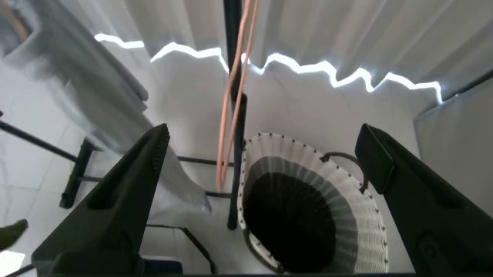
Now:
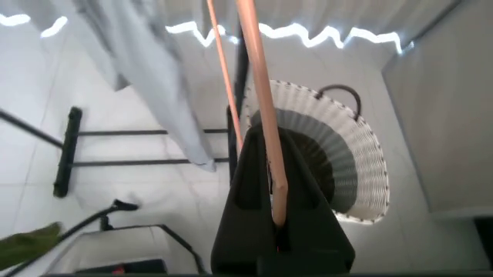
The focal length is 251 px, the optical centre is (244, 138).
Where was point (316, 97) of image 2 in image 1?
[322, 159]
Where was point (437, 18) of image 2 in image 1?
[487, 75]
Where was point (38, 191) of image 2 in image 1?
[48, 199]
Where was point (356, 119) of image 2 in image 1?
[362, 191]
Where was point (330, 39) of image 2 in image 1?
[361, 80]
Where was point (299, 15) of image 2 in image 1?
[328, 55]
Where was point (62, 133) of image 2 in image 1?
[79, 145]
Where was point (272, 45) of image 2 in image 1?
[296, 80]
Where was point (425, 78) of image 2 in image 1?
[462, 141]
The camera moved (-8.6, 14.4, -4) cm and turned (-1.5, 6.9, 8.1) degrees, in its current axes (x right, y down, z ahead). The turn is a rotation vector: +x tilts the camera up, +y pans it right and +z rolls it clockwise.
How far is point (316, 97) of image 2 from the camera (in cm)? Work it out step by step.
Same point in image 1: (322, 159)
Lens distortion: small
Without the rotation = (322, 159) rotated by (1.5, -6.9, -8.1) degrees = (292, 143)
Shift in y = 143 − 97 = 46 px
Pixels from centre = 143 − 138 = 5 px
Depth = (focal length × move down − pixels from centre × move ahead) ÷ shift = (251 × 14.4 − 5 × (-4)) ÷ 46 = (3614.4 − (-20)) ÷ 46 = 3634.4 ÷ 46 = 79.0 cm
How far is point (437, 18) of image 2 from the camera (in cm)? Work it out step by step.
Same point in image 1: (487, 75)
Lens distortion: small
Without the rotation = (487, 75) rotated by (1.5, -6.9, -8.1) degrees = (426, 46)
Shift in y = 46 − 18 = 28 px
Pixels from centre = 46 − 138 = -92 px
Depth = (focal length × move down − pixels from centre × move ahead) ÷ shift = (251 × 14.4 − (-92) × (-4)) ÷ 28 = (3614.4 − 368) ÷ 28 = 3246.4 ÷ 28 = 115.9 cm
